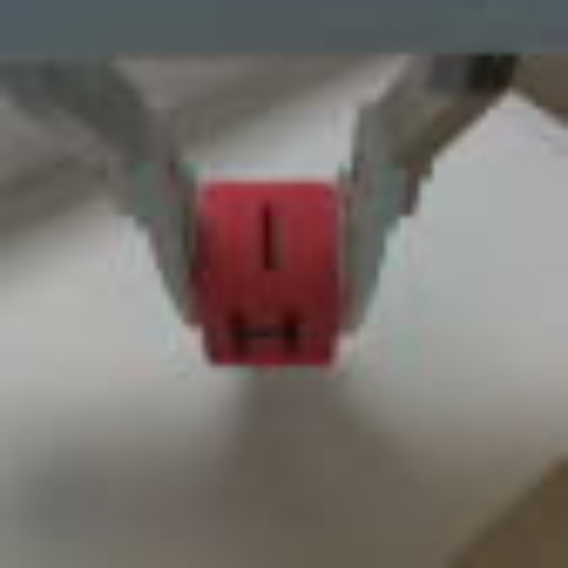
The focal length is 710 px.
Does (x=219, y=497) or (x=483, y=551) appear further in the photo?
(x=219, y=497)

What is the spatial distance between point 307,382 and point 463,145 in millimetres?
132

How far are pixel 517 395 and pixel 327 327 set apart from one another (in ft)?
0.26

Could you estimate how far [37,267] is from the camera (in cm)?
26.2

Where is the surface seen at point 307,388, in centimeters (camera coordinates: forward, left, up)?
(23.2, -0.5, -3.4)

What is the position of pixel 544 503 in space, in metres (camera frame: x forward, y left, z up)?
(0.144, -0.051, -0.044)

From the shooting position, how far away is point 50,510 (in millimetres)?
206

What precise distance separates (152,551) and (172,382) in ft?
0.18

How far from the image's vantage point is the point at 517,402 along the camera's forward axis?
0.752 feet

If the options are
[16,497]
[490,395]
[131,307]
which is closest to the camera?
[16,497]

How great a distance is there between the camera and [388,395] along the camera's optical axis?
0.23 m

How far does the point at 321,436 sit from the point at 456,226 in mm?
103

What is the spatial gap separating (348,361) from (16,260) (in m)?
0.13

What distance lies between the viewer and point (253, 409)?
0.23 m

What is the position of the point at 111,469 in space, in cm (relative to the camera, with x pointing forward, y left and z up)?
(21.4, 5.4, -5.5)

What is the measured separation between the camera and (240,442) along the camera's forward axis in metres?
0.22

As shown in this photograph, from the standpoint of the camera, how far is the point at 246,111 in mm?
313

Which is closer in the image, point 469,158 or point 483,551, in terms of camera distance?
point 483,551

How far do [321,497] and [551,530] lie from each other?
0.270 feet

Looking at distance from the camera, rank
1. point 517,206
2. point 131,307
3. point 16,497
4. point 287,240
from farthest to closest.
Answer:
point 517,206, point 131,307, point 16,497, point 287,240

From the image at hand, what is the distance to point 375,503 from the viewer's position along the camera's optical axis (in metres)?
0.21

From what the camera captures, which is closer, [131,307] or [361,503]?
[361,503]

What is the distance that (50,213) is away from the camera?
27.8 centimetres
